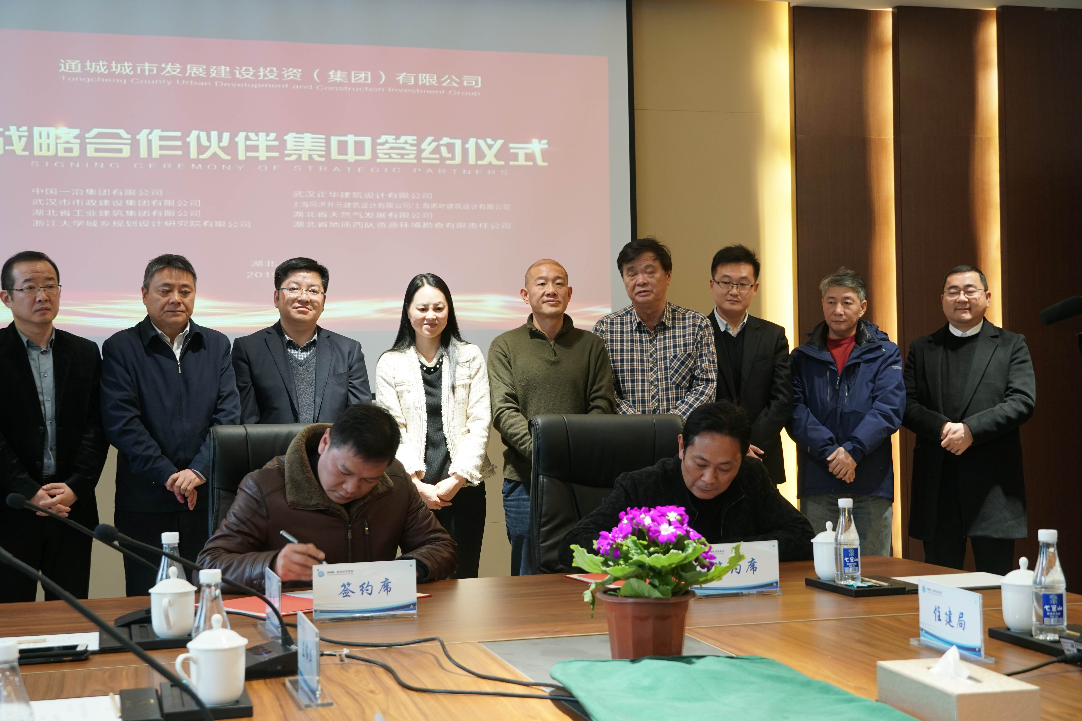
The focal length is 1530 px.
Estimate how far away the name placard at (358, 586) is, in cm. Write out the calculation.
Edge pixels: (312, 590), (416, 586)
True size across the view ≈ 20.9 cm
Size in the image = √((416 − 312)² + (590 − 586)²) = 104 px
Distance from the camera = focal length × true size / size in the image = 1530 × 20.9 / 104 = 307.5 cm
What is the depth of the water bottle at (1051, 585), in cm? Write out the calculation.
Edge pixels: (1049, 529), (1049, 641)
True size across the view ≈ 19.2 cm
Size in the image = 641 − 529 = 112 px
Distance from the camera = focal length × true size / size in the image = 1530 × 19.2 / 112 = 262.3 cm
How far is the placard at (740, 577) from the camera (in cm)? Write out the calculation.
Edge pixels: (692, 588), (779, 583)
True size across the view ≈ 19.1 cm
Size in the image = √((779 − 692)² + (588 − 583)²) = 87 px
Distance from the camera = focal length × true size / size in the image = 1530 × 19.1 / 87 = 335.9 cm
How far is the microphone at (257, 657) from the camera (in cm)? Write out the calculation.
Edge pixels: (96, 527), (296, 672)
True size across the view ≈ 40.5 cm
Size in the image = √((296 − 96)² + (672 − 527)²) = 247 px
Distance from the camera = focal length × true size / size in the image = 1530 × 40.5 / 247 = 250.9 cm
